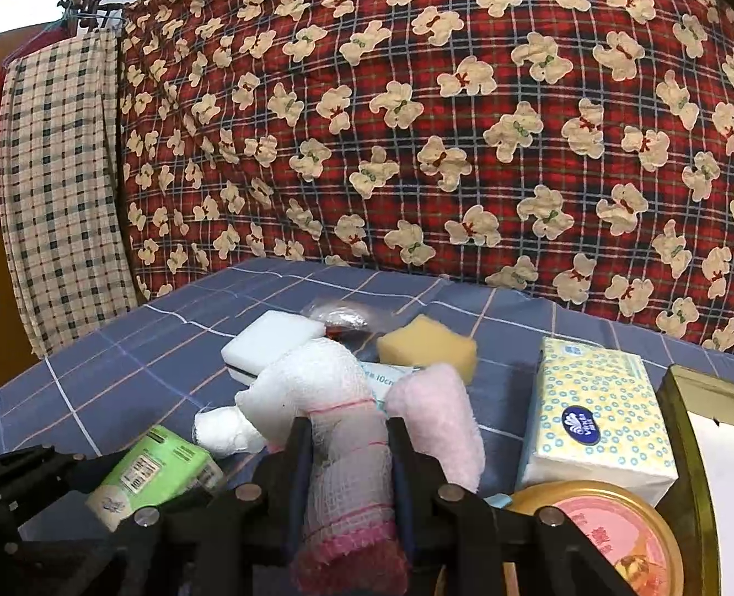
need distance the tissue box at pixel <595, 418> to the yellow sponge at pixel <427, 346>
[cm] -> Roughly 13.5 centimeters
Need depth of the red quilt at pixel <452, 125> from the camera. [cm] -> Roughly 38.3 centimeters
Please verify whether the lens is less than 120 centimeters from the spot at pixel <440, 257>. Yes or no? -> Yes
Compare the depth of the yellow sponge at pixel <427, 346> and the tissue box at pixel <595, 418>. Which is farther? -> The yellow sponge
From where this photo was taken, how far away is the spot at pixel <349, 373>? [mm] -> Roughly 117 millimeters
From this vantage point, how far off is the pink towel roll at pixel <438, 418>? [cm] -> Roughly 15.2 centimeters
